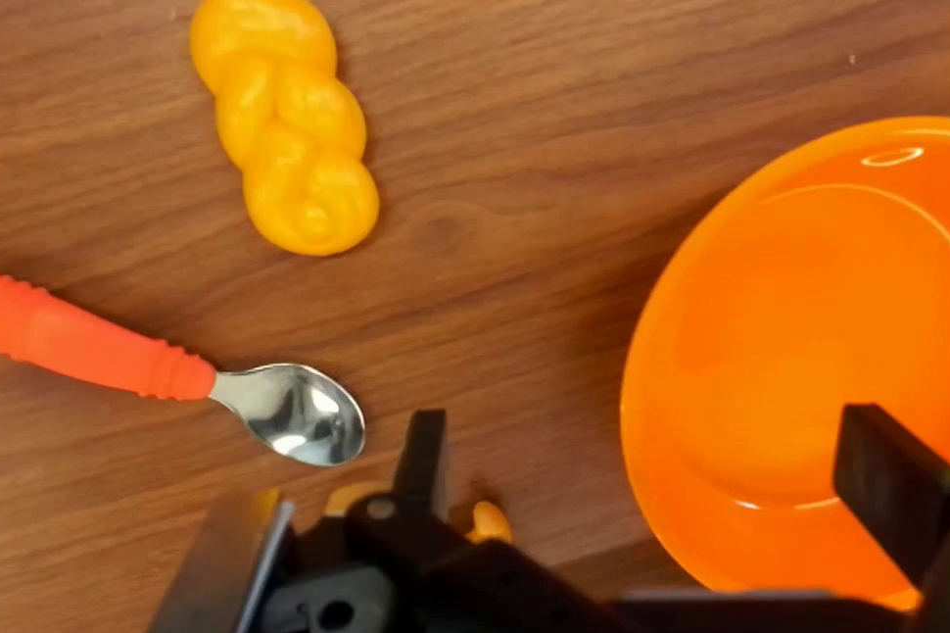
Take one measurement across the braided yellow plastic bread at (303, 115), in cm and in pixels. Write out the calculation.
Actual size ≈ 3.8 cm
Opposite edges: (222, 143), (354, 98)
Size in pixels = √((354 − 222)² + (143 − 98)²) = 139 px
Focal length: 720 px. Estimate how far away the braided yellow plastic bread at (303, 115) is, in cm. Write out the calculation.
Depth = focal length × actual size ÷ size in pixels = 720 × 3.8 ÷ 139 = 19.7 cm
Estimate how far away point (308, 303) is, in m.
0.234
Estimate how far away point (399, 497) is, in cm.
11.8
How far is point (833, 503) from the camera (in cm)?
27.6
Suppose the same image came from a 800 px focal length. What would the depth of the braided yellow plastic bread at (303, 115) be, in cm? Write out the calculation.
Depth = focal length × actual size ÷ size in pixels = 800 × 3.8 ÷ 139 = 21.9 cm
